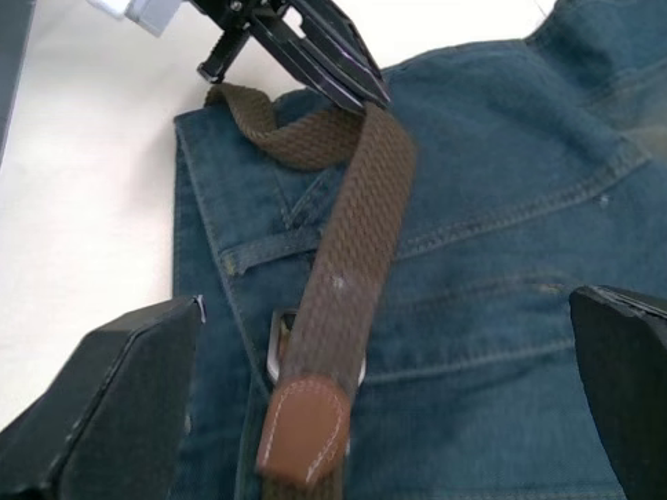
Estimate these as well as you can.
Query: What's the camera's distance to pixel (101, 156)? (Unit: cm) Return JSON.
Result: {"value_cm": 31}
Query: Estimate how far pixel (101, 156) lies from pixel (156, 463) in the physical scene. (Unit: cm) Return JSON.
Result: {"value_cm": 27}
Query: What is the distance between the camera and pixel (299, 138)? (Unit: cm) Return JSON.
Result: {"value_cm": 28}
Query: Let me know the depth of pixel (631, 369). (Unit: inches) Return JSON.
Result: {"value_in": 3}
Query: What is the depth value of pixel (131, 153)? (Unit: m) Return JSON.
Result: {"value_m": 0.31}
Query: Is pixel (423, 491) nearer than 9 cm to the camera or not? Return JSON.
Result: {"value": false}
